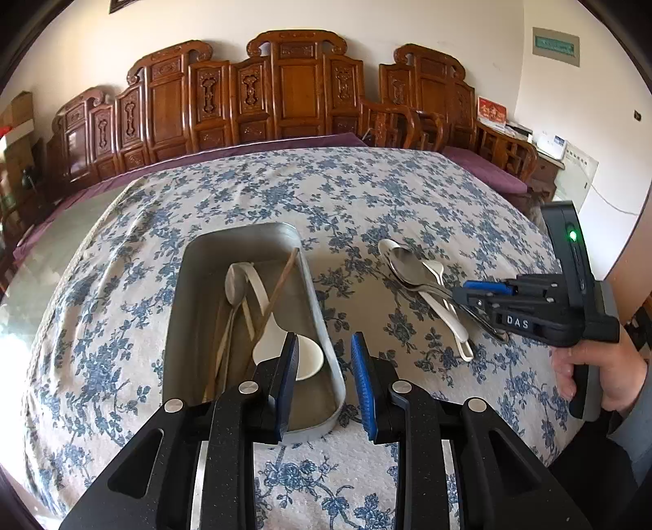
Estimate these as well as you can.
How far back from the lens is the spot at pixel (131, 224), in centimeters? 37 cm
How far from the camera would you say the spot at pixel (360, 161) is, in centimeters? 57 cm
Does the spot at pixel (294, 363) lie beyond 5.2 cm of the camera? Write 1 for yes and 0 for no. 1
